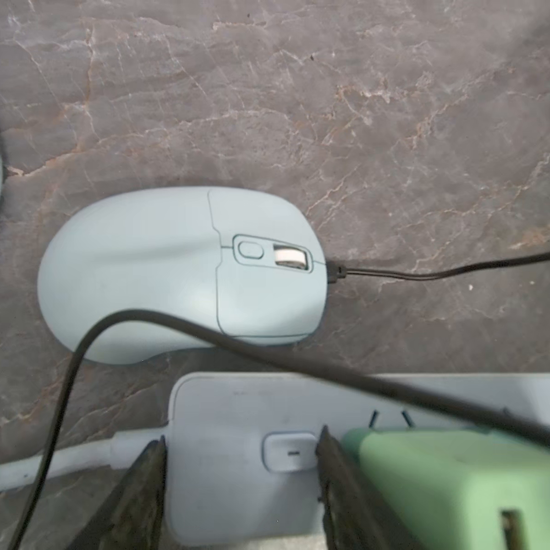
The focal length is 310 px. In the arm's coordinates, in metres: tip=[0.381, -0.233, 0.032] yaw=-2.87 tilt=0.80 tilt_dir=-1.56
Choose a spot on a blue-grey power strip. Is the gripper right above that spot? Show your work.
Blue-grey power strip: at (222, 475)
Going straight down, the gripper lands at: (241, 451)
Offset right in the image ≈ -0.007 m
Offset up in the image ≈ -0.004 m
Image right, in the arm's axes = (cos(yaw), sin(yaw)) = (cos(-2.87), sin(-2.87)) = (-0.963, -0.268)
Image up, in the arm's axes = (-sin(yaw), cos(yaw)) = (0.268, -0.963)
Move = offset right × image right + offset up × image up = -0.007 × (-0.963, -0.268) + (-0.004) × (0.268, -0.963) = (0.006, 0.006) m
Target = tip + move = (0.381, -0.233) + (0.006, 0.006) = (0.387, -0.227) m
Distance to move = √(0.006² + 0.006²) = 0.008 m
Lined up (within 0.02 m)? 0.008 < 0.02, so yes
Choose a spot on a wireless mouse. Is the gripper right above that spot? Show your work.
Wireless mouse: at (178, 271)
Going straight down, the gripper lands at: (241, 451)
Offset right in the image ≈ -0.022 m
Offset up in the image ≈ 0.051 m
Image right, in the arm's axes = (cos(yaw), sin(yaw)) = (cos(-2.87), sin(-2.87)) = (-0.963, -0.268)
Image up, in the arm's axes = (-sin(yaw), cos(yaw)) = (0.268, -0.963)
Move = offset right × image right + offset up × image up = -0.022 × (-0.963, -0.268) + 0.051 × (0.268, -0.963) = (0.035, -0.043) m
Target = tip + move = (0.381, -0.233) + (0.035, -0.043) = (0.416, -0.276) m
Distance to move = √(0.035² + (-0.043)²) = 0.055 m
Lined up (within 0.02 m)? 0.055 ≥ 0.02, so no
